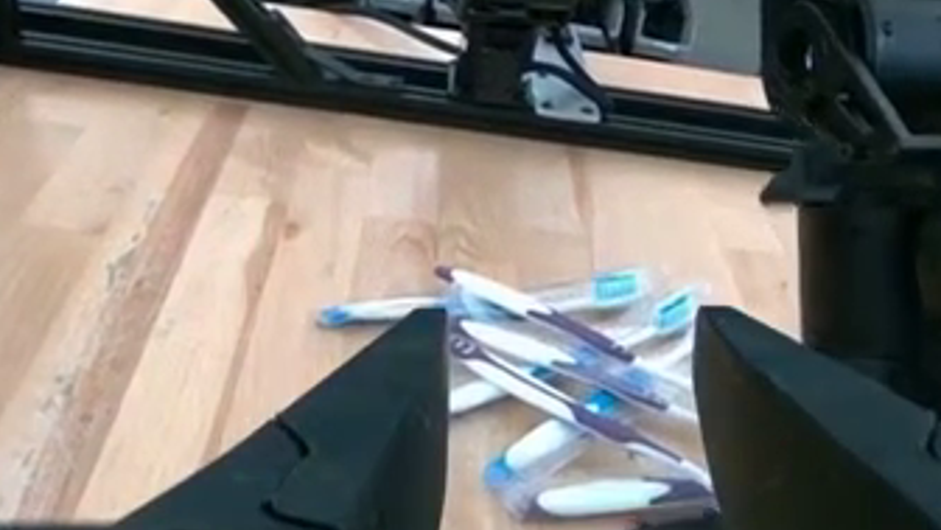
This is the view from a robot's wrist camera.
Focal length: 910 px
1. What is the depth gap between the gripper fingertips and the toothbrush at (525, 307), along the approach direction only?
34 centimeters.
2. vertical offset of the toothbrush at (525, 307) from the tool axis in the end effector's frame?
18 centimeters down.
